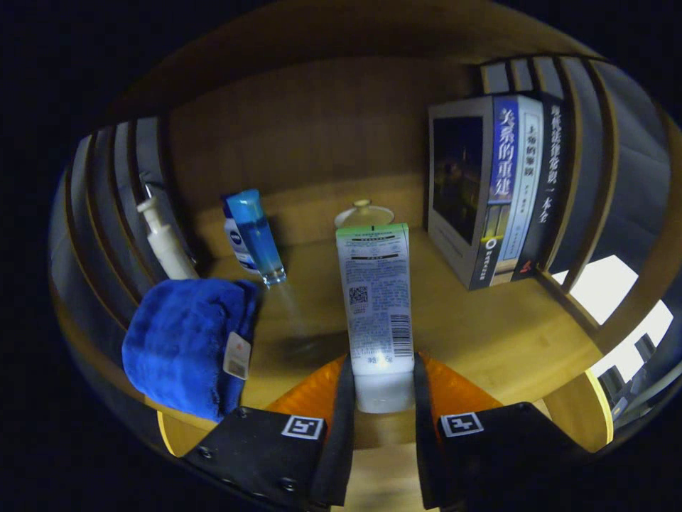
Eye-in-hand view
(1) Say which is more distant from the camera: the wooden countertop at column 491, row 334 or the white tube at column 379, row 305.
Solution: The wooden countertop is deeper.
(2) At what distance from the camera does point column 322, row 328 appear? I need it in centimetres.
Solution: Roughly 25.0 centimetres.
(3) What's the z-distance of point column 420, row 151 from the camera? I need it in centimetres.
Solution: It's about 33.1 centimetres away.
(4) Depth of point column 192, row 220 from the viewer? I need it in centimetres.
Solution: I'd say 37.7 centimetres.
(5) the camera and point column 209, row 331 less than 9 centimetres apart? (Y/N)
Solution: N
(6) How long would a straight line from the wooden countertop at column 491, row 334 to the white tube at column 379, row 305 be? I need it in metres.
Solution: Estimated: 0.170 metres.
